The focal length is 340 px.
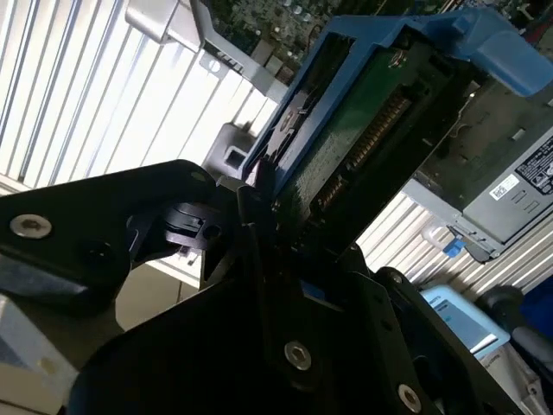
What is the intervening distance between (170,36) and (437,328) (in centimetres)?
27.0

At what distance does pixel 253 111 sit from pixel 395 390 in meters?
0.422

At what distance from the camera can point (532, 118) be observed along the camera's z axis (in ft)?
1.047

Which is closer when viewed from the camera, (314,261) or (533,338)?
(314,261)

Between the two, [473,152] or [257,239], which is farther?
[473,152]

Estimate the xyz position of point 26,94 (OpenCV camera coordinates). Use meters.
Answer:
(-0.332, -0.148, 0.451)

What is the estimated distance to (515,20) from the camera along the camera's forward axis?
0.373 metres

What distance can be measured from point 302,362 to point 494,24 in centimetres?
8.7

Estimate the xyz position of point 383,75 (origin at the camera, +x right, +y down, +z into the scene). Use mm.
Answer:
(33, -40, 104)

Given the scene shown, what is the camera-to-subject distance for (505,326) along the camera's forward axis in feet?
1.977

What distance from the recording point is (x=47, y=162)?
0.501 metres

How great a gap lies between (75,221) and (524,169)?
0.367m

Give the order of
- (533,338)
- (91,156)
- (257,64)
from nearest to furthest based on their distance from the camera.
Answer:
(257,64)
(91,156)
(533,338)

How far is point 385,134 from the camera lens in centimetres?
9.9

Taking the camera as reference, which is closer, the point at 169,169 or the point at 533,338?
the point at 169,169

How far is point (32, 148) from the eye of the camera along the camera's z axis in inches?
19.32

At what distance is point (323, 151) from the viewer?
119mm

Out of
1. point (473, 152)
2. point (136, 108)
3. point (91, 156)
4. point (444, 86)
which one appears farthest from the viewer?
point (91, 156)

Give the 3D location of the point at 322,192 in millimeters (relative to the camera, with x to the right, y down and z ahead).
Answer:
(15, -4, 111)

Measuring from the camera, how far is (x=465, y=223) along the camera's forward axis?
338 millimetres

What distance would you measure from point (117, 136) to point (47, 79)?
0.351ft

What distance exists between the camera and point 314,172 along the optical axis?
0.390ft

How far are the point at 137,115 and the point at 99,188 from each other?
1.370ft
